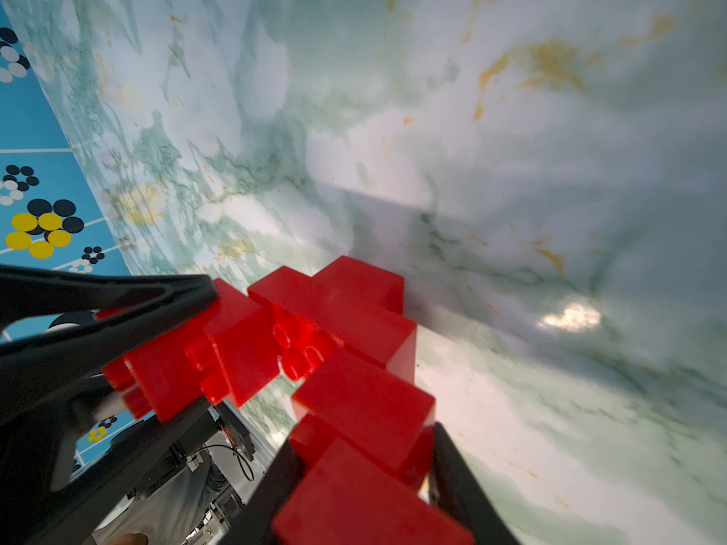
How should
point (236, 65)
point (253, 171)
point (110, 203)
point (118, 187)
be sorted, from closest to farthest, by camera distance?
1. point (236, 65)
2. point (253, 171)
3. point (118, 187)
4. point (110, 203)

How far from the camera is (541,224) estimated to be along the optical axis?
7.7cm

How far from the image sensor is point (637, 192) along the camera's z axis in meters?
0.063

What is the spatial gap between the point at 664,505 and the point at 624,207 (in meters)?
0.082

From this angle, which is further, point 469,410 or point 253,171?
point 253,171

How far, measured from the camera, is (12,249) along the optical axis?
46.2 cm

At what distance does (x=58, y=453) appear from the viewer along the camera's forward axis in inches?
3.97

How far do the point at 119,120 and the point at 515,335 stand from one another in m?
0.321

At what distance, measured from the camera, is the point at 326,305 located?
98 millimetres

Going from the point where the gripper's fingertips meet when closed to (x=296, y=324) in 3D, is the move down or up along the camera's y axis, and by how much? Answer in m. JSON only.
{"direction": "up", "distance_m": 0.033}

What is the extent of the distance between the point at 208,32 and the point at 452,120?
0.389ft

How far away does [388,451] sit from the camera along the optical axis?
0.065m

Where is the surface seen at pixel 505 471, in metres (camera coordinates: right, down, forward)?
(0.055, 0.073, 0.121)

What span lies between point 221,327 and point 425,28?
3.83 inches

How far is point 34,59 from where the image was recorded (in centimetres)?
37.2

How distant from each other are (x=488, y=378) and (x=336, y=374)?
59 millimetres

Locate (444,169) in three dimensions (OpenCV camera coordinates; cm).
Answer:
(2.3, -2.7, 8.7)

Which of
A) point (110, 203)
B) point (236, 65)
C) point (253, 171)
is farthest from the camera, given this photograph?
point (110, 203)

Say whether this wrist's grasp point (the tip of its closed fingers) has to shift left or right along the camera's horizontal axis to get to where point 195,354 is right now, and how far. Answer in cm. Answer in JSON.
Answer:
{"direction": "left", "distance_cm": 5.3}

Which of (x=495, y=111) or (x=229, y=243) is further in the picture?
(x=229, y=243)

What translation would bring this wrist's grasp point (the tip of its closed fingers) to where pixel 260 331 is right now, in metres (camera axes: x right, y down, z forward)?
(-0.034, -0.030, 0.008)

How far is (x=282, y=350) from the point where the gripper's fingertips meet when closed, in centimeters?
3.9

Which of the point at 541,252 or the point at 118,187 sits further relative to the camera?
the point at 118,187

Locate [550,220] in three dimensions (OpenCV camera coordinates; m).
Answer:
(0.046, -0.012, 0.076)

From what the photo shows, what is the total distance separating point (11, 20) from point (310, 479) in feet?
2.113

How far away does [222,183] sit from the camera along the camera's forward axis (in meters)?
0.174

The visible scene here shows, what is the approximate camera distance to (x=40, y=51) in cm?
33.6
